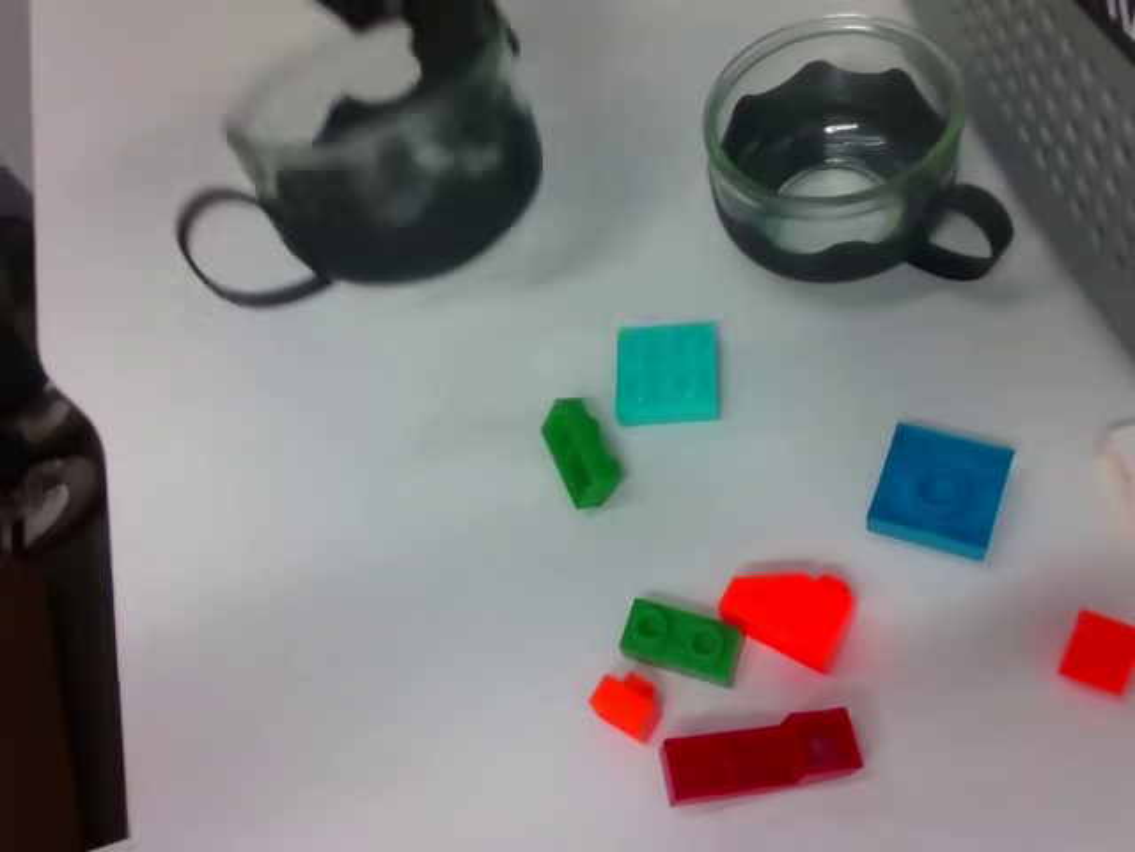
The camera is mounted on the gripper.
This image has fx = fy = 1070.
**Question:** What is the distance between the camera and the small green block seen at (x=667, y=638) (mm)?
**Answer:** Approximately 297 mm.

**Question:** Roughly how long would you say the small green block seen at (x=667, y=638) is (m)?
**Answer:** Approximately 0.031 m.

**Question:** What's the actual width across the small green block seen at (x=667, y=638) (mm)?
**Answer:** Approximately 16 mm.

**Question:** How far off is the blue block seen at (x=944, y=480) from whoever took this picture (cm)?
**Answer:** Approximately 30.0 cm.

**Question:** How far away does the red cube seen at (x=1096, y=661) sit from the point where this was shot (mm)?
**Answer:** Approximately 271 mm.

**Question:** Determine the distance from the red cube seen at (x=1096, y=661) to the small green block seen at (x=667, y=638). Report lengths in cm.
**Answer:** Approximately 10.8 cm.

